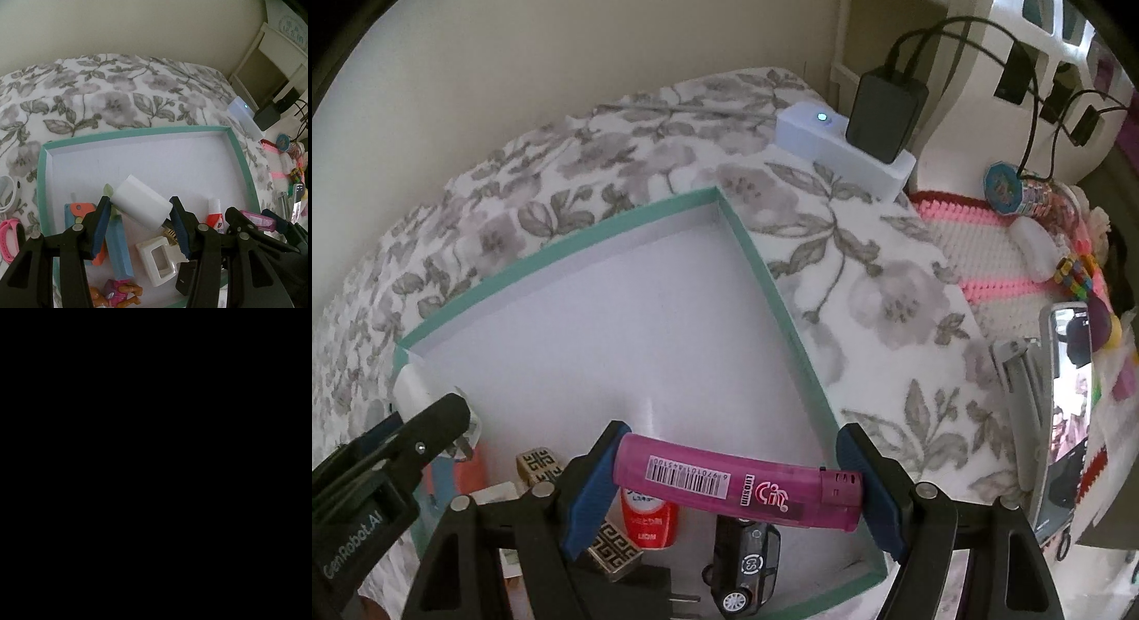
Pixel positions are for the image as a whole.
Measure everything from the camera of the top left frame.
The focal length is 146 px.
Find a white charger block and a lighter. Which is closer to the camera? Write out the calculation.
White charger block: at (142, 206), depth ≈ 9.9 cm
Lighter: at (255, 219), depth ≈ 13.0 cm
Comparison: 9.9 < 13.0
Answer: white charger block
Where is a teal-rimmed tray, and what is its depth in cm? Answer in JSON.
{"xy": [139, 131], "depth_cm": 18.2}
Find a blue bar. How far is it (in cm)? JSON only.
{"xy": [119, 246], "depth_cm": 11.3}
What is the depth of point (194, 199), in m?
0.18
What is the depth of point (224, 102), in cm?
28.7
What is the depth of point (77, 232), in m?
0.07
